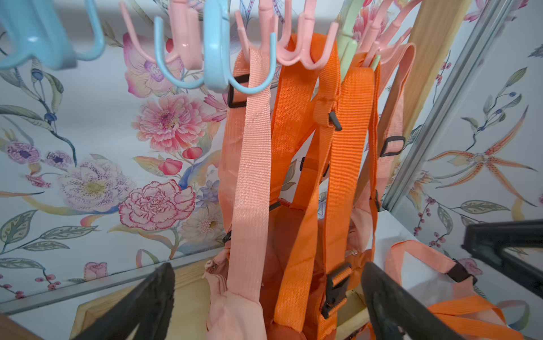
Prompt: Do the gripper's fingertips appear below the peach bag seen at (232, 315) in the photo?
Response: No.

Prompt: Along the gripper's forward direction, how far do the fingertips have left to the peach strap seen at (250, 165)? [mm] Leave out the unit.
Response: 84

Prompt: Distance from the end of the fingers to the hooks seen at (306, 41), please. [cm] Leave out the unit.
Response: 16.1

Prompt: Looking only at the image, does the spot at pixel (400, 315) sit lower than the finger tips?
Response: Yes.

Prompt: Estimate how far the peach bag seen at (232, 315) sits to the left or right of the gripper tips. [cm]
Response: left: 4.0

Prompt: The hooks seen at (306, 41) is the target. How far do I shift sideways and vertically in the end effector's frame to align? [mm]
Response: right: 31, up: 103

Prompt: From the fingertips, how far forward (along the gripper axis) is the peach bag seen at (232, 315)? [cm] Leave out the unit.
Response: 5.5

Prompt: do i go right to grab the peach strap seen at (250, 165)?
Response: No.

